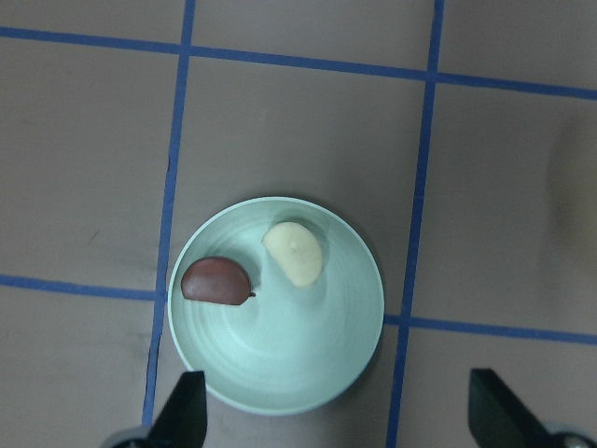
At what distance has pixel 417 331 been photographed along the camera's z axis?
42.9 cm

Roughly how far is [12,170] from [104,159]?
0.092 metres

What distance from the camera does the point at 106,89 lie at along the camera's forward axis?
42.3cm

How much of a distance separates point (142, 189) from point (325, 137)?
187 millimetres

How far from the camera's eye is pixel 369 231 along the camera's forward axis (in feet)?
1.402

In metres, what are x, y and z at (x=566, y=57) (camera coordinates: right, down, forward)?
(0.259, -0.163, 0.421)

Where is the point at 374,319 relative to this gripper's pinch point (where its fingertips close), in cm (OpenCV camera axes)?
(5.7, 3.3, 25.1)

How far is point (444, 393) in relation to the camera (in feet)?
1.410

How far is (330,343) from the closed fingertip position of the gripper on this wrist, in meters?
0.270

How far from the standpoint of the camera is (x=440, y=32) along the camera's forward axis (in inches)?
16.57

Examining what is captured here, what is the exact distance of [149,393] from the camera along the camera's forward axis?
0.429 meters

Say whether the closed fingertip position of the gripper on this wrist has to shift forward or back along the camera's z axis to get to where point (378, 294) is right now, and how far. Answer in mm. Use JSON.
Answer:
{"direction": "forward", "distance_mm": 250}

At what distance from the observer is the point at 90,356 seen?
0.429 meters

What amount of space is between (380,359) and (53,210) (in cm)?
35.6

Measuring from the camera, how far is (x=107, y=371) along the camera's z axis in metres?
0.429

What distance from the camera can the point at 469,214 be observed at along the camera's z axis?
1.396 feet

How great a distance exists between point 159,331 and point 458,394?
30.4cm

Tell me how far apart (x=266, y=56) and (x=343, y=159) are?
12.6cm

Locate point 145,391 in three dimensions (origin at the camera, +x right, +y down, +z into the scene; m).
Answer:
(-0.156, 0.168, 0.429)

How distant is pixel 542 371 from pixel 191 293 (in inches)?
13.85

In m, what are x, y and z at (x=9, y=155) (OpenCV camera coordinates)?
(-0.290, -0.067, 0.425)

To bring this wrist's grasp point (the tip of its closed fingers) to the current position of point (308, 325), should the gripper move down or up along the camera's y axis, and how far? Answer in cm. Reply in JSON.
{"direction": "down", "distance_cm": 4.2}
